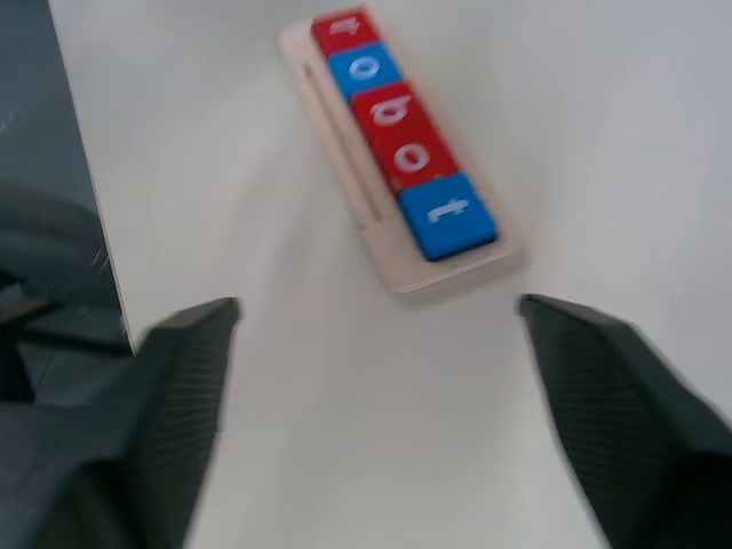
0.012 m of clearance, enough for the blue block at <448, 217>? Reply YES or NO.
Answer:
NO
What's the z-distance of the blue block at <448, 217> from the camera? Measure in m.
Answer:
about 0.180 m
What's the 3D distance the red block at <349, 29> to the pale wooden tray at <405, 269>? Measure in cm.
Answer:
about 14.0 cm
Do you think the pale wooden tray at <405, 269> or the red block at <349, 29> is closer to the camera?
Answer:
the pale wooden tray
